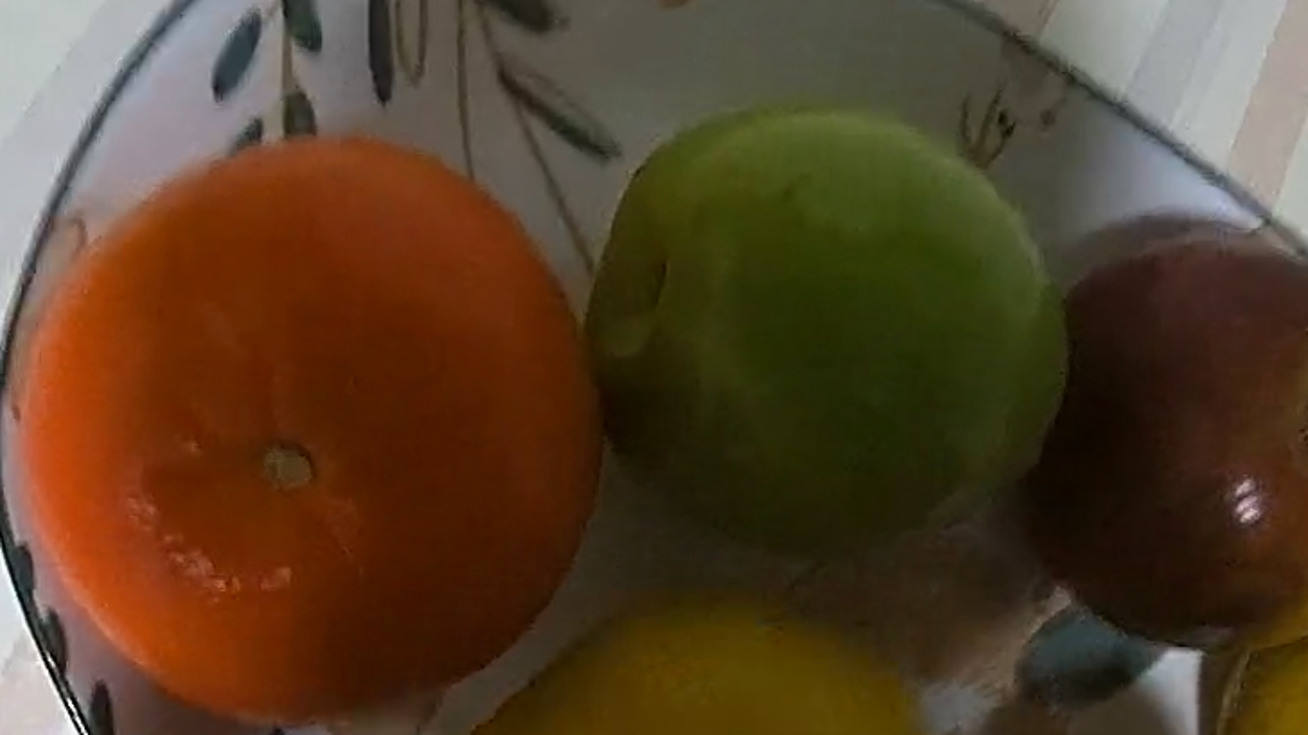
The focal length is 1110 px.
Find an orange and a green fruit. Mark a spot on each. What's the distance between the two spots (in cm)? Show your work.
Orange: at (304, 403), depth ≈ 9.6 cm
Green fruit: at (823, 322), depth ≈ 11.1 cm
Difference across the image ≈ 5.0 cm
Depth difference = 11.1 − 9.6 = 1.5 cm
Straight-line distance = √(difference across the image² + depth difference²) = √(5.0² + 1.5²) = 5.2 cm
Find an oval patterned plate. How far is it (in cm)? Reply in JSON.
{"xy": [534, 13], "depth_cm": 14.4}
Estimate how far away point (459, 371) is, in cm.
10.2
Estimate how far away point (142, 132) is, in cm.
12.0
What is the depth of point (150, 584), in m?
0.099
